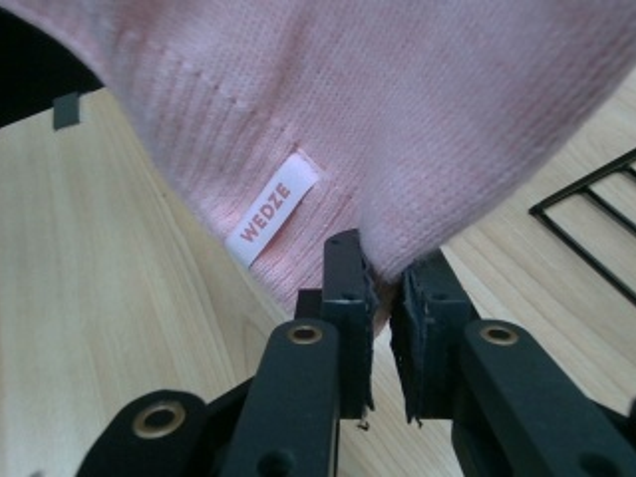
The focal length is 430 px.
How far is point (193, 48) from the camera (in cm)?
12.8
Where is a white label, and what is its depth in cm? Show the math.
Position in the image: (275, 209)
Opposite edges: (259, 197), (288, 220)
Span in pixels = sqrt((288 - 259)**2 + (220 - 197)**2) = 37 px
Actual span ~ 1.2 cm
Depth = focal length * actual span / span in pixels = 430 * 1.2 / 37 = 13.9 cm
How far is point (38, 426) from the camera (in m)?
0.197
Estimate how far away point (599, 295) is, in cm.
20.3
